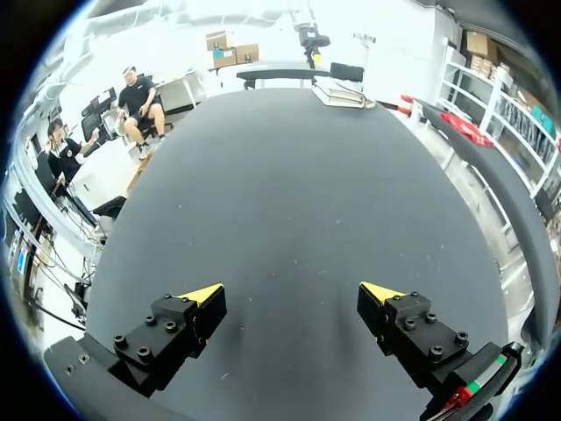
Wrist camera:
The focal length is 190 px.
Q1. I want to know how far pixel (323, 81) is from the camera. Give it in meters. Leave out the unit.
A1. 0.502

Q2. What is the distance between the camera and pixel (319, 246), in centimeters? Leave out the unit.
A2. 20.7

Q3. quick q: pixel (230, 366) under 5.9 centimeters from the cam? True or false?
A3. false

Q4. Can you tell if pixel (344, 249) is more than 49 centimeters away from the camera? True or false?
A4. false

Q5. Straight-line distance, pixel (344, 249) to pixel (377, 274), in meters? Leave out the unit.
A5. 0.048

